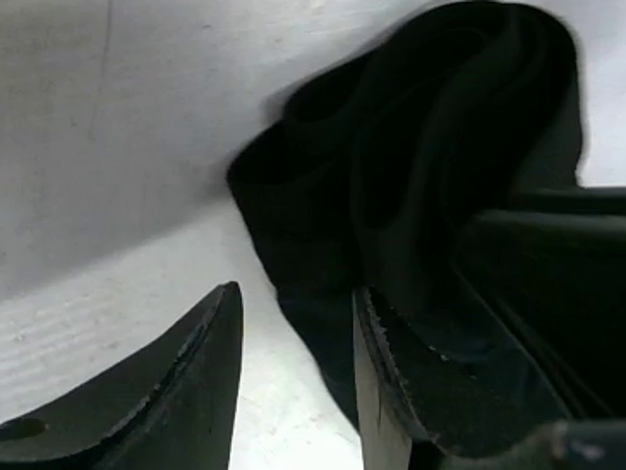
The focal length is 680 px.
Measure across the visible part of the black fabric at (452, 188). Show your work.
True size ~ 8.8 cm
Endpoints: (271, 279), (580, 125)
Apparent size = sqrt((580 - 271)**2 + (279 - 125)**2) = 345 px
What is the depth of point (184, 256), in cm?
17.3
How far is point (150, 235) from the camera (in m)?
0.165
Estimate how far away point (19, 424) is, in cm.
7.6
